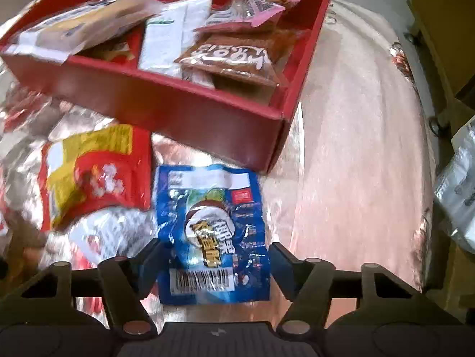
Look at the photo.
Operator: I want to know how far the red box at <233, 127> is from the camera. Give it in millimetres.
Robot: 144
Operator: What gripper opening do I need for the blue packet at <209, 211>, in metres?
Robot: 0.065
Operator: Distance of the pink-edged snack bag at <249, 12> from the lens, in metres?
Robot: 0.178
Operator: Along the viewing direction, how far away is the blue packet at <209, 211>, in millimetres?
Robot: 160
